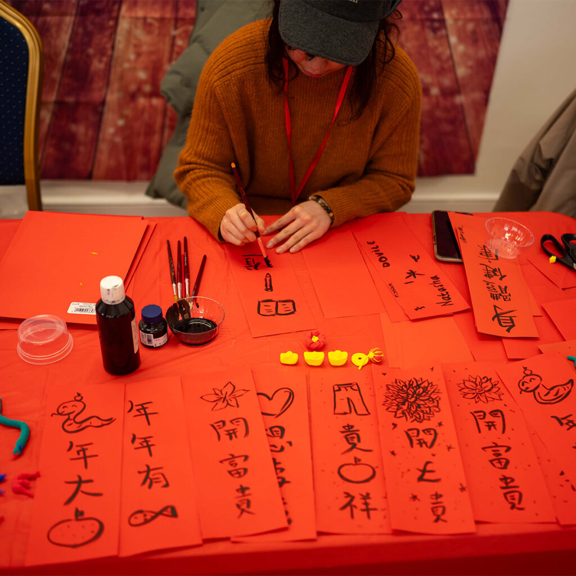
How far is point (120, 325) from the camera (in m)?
0.788
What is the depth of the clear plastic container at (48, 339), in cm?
89.9
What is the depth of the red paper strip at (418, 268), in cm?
113.9
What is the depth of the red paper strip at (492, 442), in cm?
77.1
